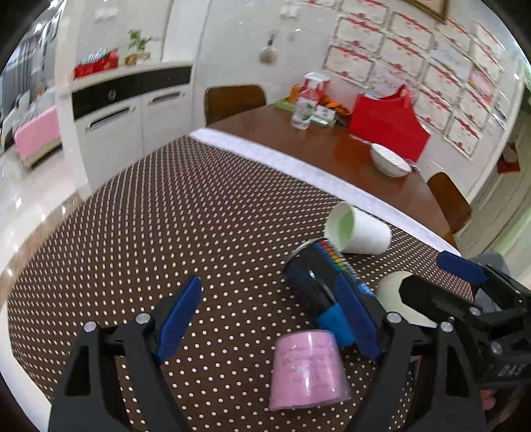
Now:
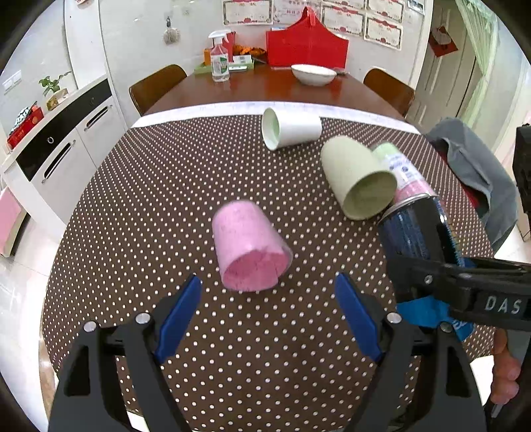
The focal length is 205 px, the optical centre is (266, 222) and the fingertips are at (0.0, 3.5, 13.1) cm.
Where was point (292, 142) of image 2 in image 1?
[355, 251]
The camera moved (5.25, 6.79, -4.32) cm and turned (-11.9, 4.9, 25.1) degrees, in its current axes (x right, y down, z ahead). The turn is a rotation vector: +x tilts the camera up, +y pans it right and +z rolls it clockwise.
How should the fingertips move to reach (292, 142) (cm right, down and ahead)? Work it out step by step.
Match in image 1: (355, 251)
Lens distortion: too large to triangulate
Depth ≈ 31.4 cm
Right of the camera ≈ 4.2 cm
Down from the camera ≈ -13.0 cm
From the fingertips = (right, down, depth) - fingertips = (4.2, -13.0, 31.4) - (0.0, 3.5, 13.1) = (4.2, -16.5, 18.3) cm
Between the fingers? no
